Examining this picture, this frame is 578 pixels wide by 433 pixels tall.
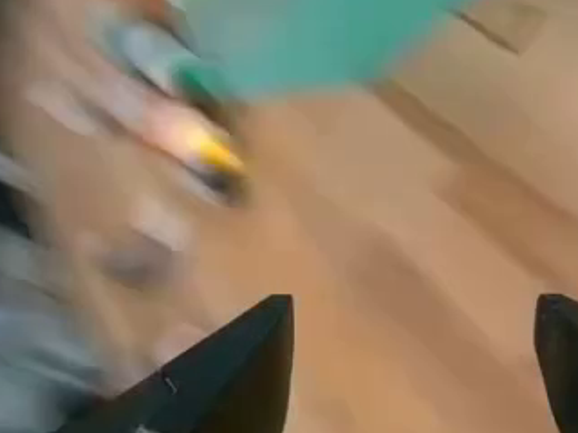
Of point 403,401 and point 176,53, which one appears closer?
point 403,401

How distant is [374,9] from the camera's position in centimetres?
23.7

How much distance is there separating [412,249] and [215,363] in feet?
0.520

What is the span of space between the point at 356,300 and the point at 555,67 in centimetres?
12.5

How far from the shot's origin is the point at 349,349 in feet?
0.841

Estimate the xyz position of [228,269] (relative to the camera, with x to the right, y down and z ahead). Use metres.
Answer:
(-0.032, 0.029, 0.327)

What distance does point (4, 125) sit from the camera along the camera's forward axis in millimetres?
628

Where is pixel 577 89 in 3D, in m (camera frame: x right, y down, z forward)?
(0.089, -0.040, 0.173)

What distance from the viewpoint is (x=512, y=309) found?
19.4 centimetres

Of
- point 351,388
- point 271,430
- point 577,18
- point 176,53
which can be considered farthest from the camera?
point 176,53

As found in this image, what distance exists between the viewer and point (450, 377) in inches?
8.45

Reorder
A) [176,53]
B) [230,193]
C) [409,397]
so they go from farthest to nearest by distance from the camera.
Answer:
[176,53], [230,193], [409,397]

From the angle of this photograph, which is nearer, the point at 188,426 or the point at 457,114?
the point at 188,426

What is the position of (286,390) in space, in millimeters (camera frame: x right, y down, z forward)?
(0, 29, 98)

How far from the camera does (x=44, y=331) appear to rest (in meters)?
0.565

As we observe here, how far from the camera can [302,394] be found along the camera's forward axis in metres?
0.283

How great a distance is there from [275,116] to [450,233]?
116mm

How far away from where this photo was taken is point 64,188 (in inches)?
19.95

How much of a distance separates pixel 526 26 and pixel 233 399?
16.5 cm

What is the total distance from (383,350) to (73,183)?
336mm

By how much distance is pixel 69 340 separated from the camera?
1.691 ft

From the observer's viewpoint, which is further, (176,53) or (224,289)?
(176,53)

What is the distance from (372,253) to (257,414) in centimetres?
16.6
